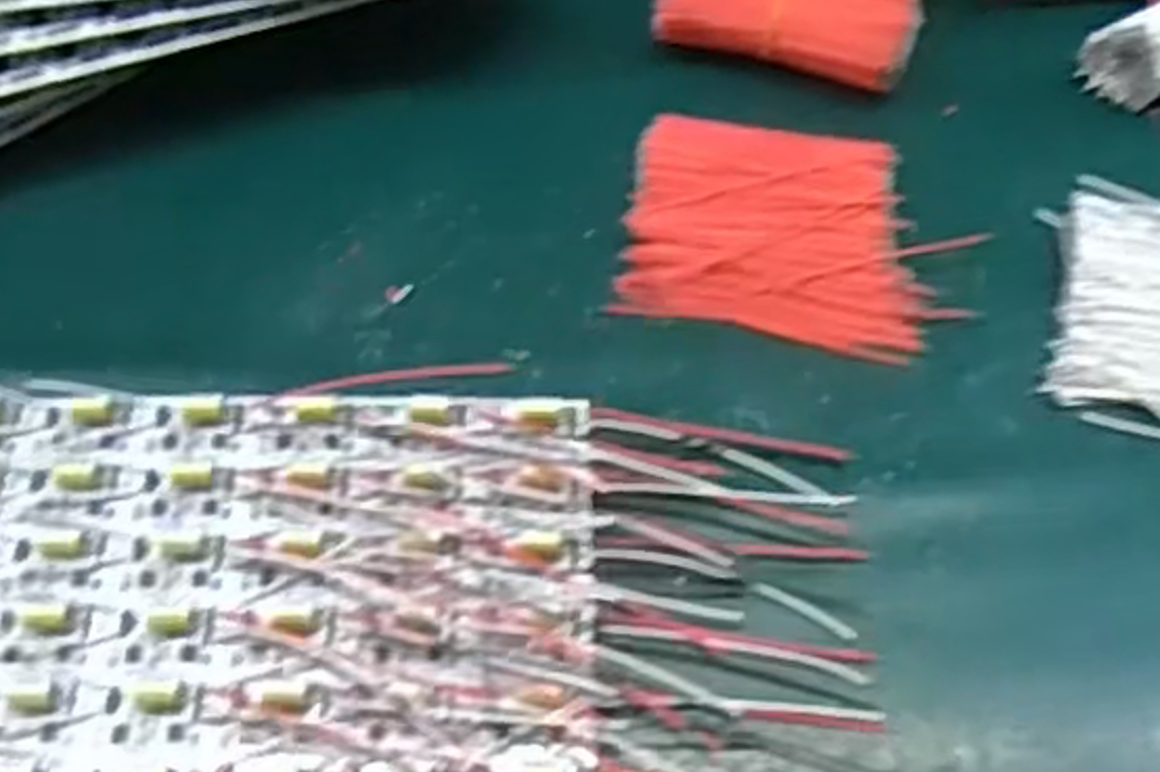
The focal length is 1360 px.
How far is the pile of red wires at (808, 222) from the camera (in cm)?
46.0
